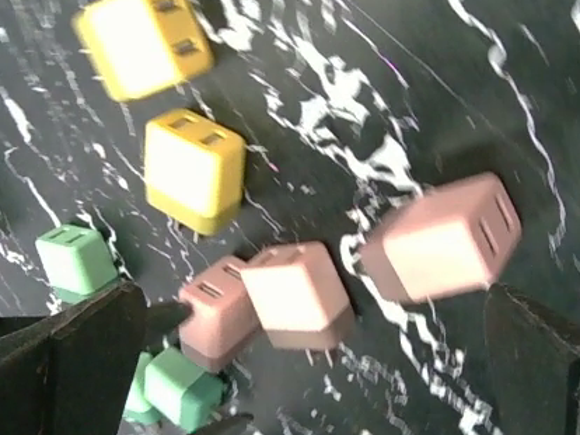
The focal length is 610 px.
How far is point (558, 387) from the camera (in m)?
0.100
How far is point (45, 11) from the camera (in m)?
0.305
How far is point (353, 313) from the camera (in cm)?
29.9
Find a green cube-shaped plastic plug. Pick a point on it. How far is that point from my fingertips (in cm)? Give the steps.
Where the fingertips would meet: pixel (310, 298), depth ≈ 14.9 cm
Green cube-shaped plastic plug: pixel (72, 247), depth ≈ 36.5 cm
Ahead = object depth - fingertip depth = 36.5 - 14.9 = 21.6 cm
Right of the fingertips ≈ -15.5 cm
Down from the fingertips ≈ -0.5 cm
Distance = sqrt(ahead^2 + right^2 + down^2) = sqrt(21.6^2 + (-15.5)^2 + (-0.5)^2) = 26.6 cm
